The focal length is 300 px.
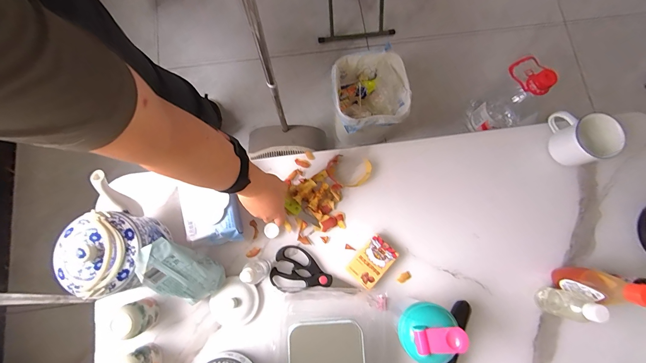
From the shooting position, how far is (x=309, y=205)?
64.3 cm

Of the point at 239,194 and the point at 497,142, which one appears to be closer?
the point at 239,194

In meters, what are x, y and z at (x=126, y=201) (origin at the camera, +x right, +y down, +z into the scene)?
(-0.357, 0.037, 0.553)

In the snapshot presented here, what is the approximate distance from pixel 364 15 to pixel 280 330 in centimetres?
114.5

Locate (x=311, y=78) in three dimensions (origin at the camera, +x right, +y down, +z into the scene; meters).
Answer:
(-0.045, -0.388, 1.148)

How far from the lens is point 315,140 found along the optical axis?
1.002 meters

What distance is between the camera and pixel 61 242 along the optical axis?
1.620ft

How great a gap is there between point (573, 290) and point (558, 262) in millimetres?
77

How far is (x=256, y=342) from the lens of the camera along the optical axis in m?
0.588

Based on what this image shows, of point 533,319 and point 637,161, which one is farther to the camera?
point 637,161

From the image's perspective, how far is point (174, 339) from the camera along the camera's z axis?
60.2 centimetres

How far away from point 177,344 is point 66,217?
0.804 meters

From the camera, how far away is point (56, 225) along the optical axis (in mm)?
1065

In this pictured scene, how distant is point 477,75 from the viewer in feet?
3.759

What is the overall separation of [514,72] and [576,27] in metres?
0.681

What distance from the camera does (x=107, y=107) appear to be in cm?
24.9

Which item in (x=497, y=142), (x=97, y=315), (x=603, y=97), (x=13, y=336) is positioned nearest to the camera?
(x=97, y=315)

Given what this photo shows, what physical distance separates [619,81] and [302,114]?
1259 mm

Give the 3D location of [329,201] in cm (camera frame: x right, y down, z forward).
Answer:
(1.5, 4.2, 65.5)

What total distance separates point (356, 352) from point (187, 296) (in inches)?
12.99

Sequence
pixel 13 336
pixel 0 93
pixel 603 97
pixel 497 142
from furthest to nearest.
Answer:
pixel 603 97 > pixel 13 336 > pixel 497 142 > pixel 0 93

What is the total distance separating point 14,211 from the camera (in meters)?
1.035

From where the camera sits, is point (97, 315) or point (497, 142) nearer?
point (97, 315)
